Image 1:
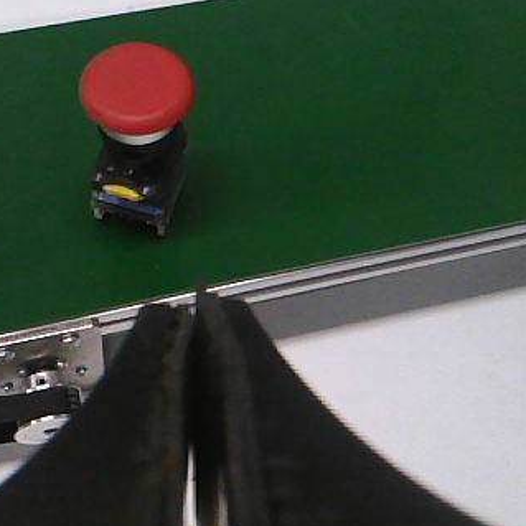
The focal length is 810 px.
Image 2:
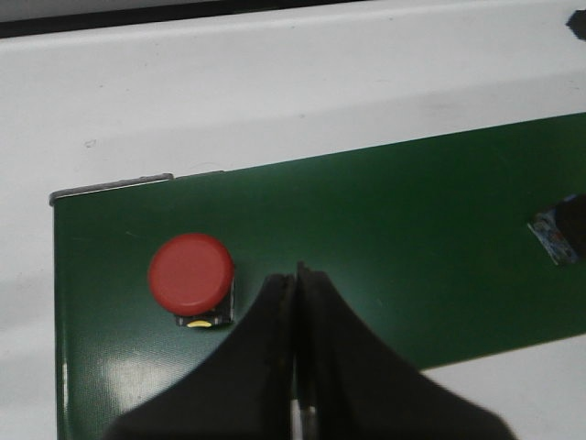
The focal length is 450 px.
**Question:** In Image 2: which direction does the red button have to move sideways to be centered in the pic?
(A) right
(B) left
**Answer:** (A) right

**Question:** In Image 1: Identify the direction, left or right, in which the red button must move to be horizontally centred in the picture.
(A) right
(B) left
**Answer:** (A) right

